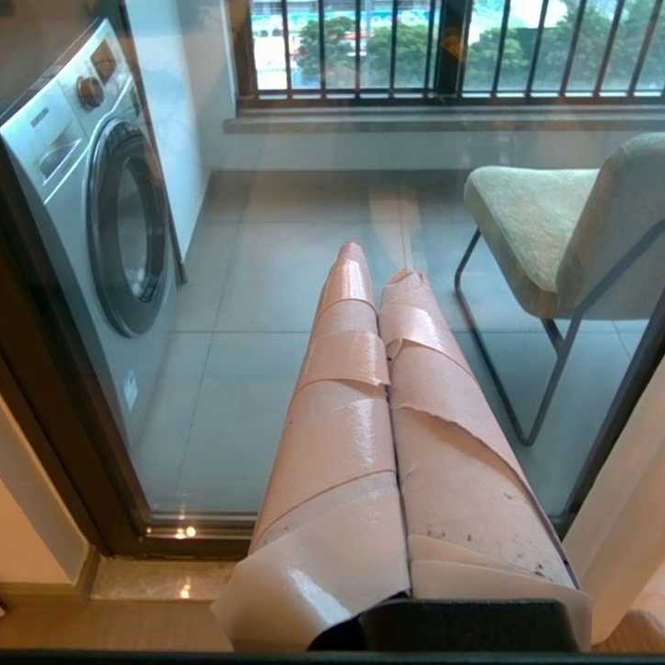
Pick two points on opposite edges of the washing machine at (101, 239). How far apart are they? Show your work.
Physical span ~ 17.6 cm
Edge pixels: (49, 259), (169, 213)
Span in pixels = sqrt((169 - 49)**2 + (259 - 213)**2) = 129 px
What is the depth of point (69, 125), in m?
0.718
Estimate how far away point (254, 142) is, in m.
0.725
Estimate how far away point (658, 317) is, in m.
0.845
